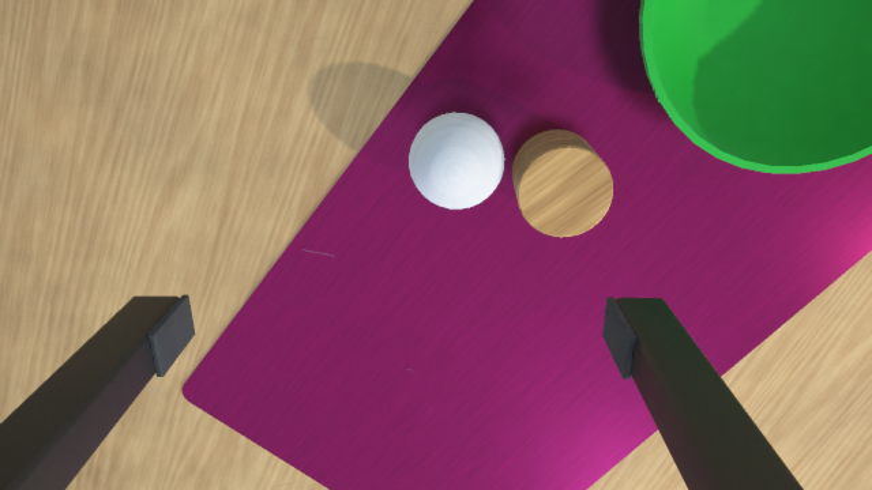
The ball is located 128 millimeters from the end effector's fingertips.
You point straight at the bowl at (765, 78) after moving 152 millimeters to the right and 33 millimeters up.
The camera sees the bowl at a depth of 269 millimeters.
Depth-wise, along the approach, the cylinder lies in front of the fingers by 132 millimeters.
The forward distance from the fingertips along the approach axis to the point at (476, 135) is 134 millimeters.
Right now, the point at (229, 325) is 229 millimeters from the gripper tips.
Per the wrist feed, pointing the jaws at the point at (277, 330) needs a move down.
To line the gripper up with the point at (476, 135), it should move 24 millimeters to the right and 13 millimeters up.
